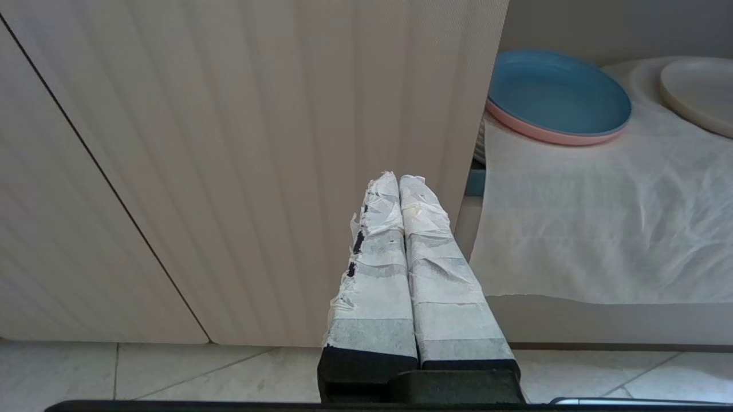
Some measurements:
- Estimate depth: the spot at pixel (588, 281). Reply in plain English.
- In camera coordinates, the spot at pixel (588, 281) has a depth of 21.8 inches.
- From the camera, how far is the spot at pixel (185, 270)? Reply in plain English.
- The depth of the spot at pixel (185, 270) is 21.3 inches.
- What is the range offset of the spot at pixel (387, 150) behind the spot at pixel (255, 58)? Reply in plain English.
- How much farther the spot at pixel (387, 150) is than the spot at pixel (255, 58) from the camera: 2.6 inches.
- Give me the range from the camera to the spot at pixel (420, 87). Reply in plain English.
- The spot at pixel (420, 87) sits 13.0 inches from the camera.
